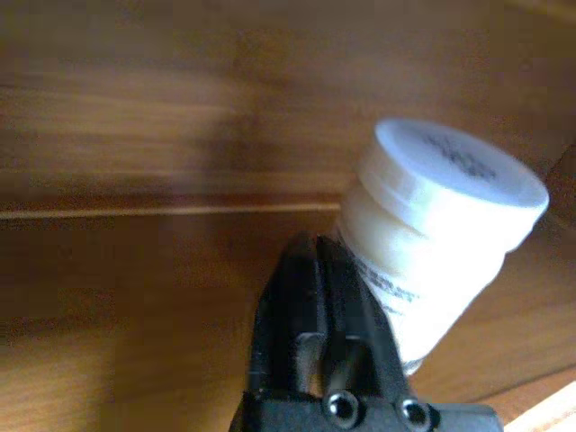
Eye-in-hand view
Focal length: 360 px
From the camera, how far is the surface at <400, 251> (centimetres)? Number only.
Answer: 8.0
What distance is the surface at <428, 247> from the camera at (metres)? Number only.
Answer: 0.078
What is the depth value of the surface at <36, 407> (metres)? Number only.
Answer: 0.103
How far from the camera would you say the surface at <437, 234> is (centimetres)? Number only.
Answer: 7.5
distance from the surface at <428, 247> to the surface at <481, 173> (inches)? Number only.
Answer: 0.9
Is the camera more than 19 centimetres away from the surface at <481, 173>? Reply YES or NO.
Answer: NO
